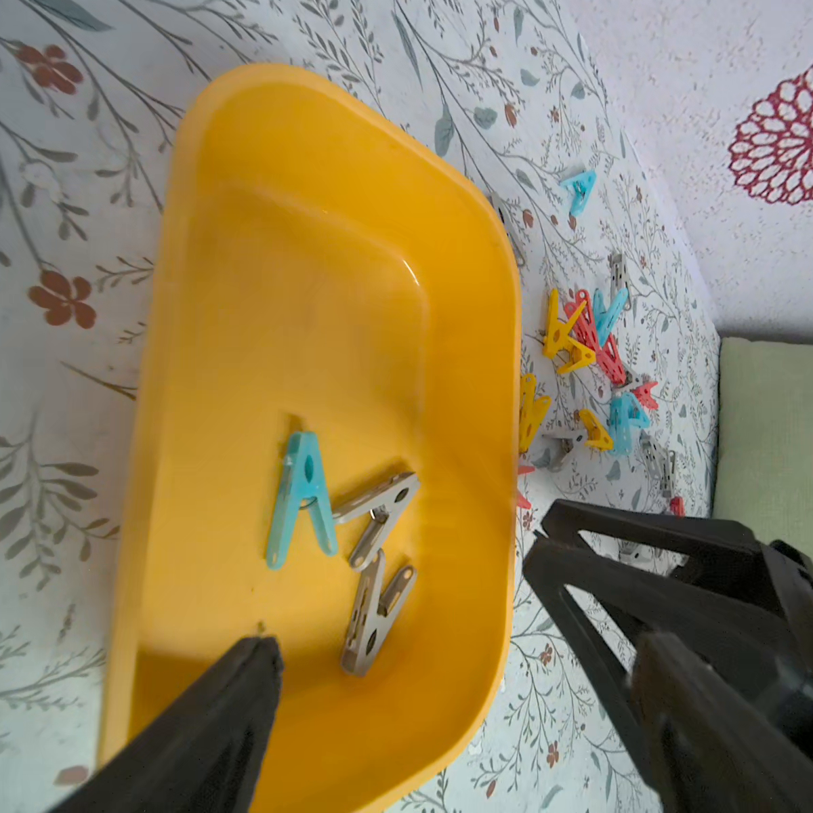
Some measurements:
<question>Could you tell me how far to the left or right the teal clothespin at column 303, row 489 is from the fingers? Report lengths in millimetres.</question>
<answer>Roughly 72 mm to the left for the teal clothespin at column 303, row 489.</answer>
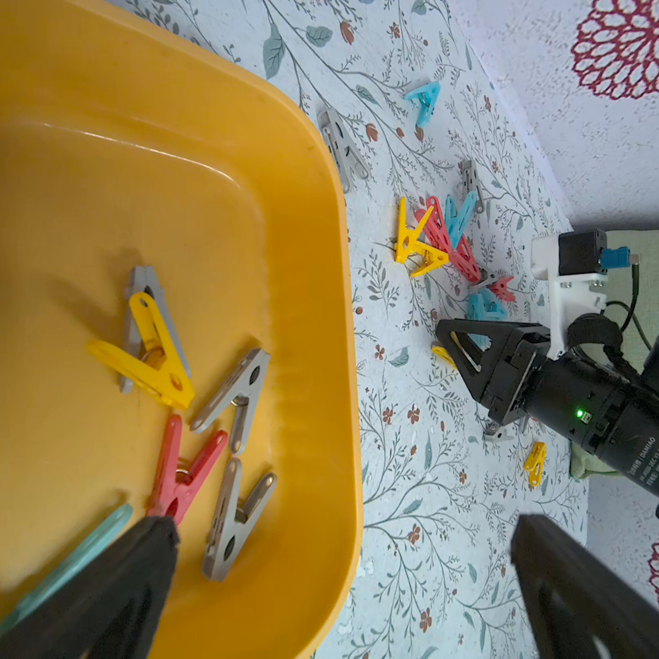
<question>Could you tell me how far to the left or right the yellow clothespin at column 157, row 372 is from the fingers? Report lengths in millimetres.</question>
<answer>Roughly 88 mm to the left for the yellow clothespin at column 157, row 372.</answer>
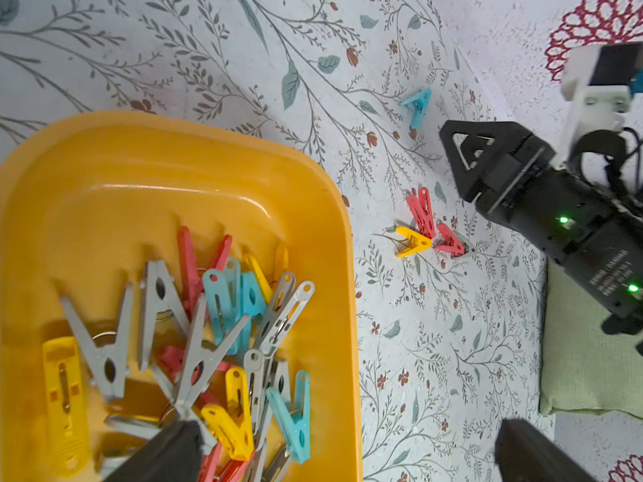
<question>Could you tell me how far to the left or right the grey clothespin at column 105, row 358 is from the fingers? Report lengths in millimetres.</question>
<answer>Roughly 125 mm to the left for the grey clothespin at column 105, row 358.</answer>
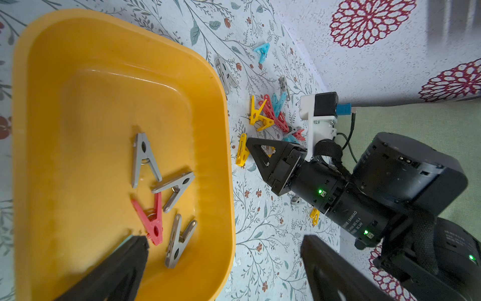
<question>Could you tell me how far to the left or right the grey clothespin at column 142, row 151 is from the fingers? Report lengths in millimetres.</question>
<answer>Roughly 95 mm to the left for the grey clothespin at column 142, row 151.</answer>
